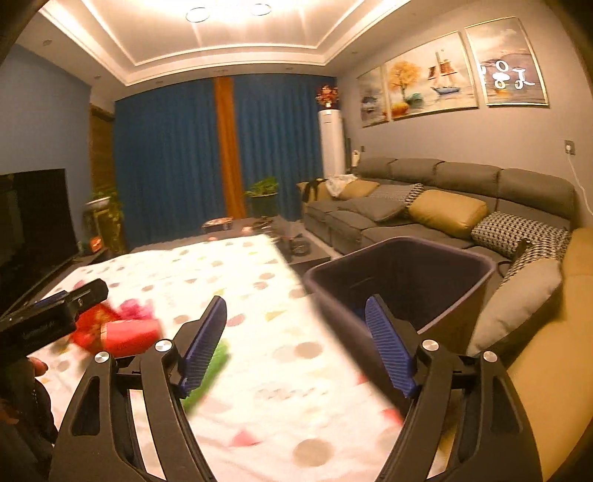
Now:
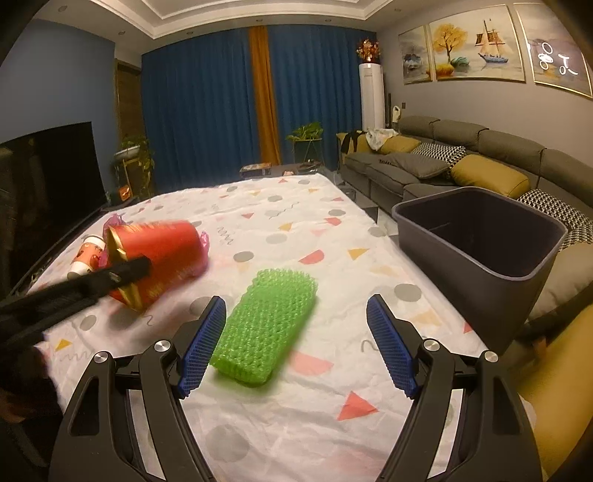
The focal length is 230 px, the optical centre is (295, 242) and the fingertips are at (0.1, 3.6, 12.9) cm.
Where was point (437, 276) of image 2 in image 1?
[343, 333]
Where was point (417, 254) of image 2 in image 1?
[324, 315]
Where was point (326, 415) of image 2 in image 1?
[219, 442]
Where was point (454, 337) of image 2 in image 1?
[343, 389]
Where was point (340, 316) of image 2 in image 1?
[244, 370]
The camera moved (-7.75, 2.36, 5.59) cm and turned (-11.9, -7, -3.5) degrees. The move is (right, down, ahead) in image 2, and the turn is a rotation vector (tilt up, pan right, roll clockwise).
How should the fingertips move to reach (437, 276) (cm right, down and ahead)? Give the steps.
Same point in image 1: (343, 333)
Lens distortion: too large to triangulate
Estimated depth ≈ 22.1 cm
Right of the camera ≈ 15.9 cm
Down from the camera ≈ 3.7 cm
From the fingertips = (right, down, depth) - fingertips = (15.9, 3.7, 22.1) - (0.1, 3.6, 12.9) = (15.8, 0.1, 9.2) cm
Is that point where the fingertips would close? no
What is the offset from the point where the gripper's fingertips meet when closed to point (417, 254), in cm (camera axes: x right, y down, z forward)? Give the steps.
Same point in image 1: (324, 315)
Lens distortion: too large to triangulate
Estimated depth ≈ 25.5 cm
Right of the camera ≈ 15.0 cm
Down from the camera ≈ 1.5 cm
From the fingertips = (right, down, depth) - fingertips = (15.0, 1.5, 25.5) - (0.1, 3.6, 12.9) = (14.9, -2.1, 12.6) cm
Is that point where the fingertips would close? no
